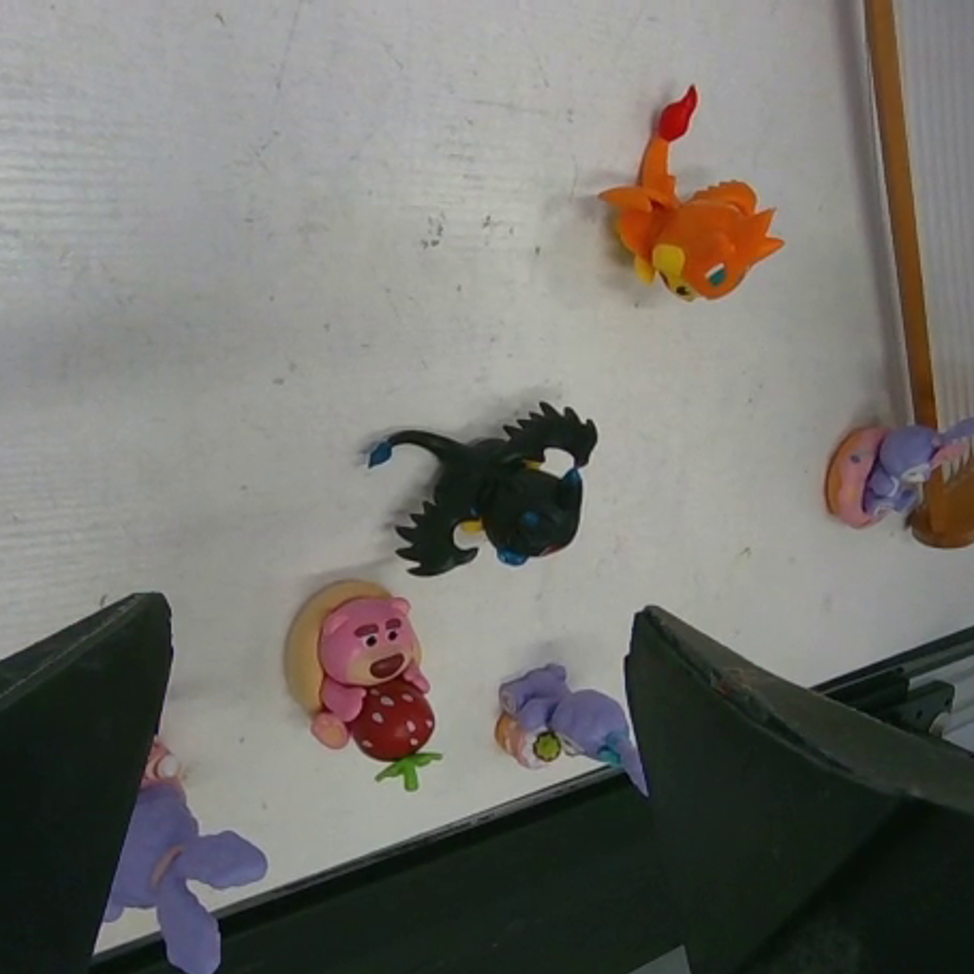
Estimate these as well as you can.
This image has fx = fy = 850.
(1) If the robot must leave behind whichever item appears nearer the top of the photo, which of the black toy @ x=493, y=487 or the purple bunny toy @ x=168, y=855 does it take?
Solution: the purple bunny toy
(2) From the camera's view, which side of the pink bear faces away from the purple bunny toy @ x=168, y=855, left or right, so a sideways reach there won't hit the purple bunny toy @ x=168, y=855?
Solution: right
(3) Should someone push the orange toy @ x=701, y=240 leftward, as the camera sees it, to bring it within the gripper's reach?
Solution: yes
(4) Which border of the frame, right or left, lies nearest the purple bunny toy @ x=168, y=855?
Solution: left
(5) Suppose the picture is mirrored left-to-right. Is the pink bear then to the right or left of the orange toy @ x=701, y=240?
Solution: right
